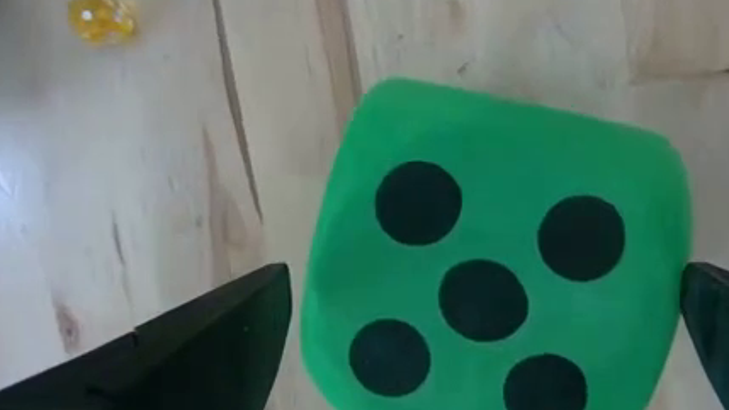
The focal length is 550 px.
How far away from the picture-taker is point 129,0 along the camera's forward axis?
0.198m

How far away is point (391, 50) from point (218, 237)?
90mm

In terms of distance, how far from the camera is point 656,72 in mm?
163

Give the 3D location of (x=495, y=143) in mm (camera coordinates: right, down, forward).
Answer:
(26, -12, 106)

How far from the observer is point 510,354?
0.109 meters

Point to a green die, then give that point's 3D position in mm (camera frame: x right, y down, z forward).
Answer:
(495, 300), at (26, 19, 108)

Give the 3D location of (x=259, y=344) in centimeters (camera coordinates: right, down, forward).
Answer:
(-1.7, 2.3, 9.6)

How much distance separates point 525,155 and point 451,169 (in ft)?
0.049

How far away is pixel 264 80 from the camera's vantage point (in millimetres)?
193

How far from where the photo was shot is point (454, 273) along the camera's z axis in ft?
0.359

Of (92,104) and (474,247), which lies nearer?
(474,247)

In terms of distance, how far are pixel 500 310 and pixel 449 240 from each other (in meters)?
0.017

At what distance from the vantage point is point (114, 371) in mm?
68

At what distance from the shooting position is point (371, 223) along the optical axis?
112 mm

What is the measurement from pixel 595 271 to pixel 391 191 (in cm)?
4.3

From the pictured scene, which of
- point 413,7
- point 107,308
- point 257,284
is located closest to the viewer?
point 257,284

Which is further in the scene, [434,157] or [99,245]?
[99,245]

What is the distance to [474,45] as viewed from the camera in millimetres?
175
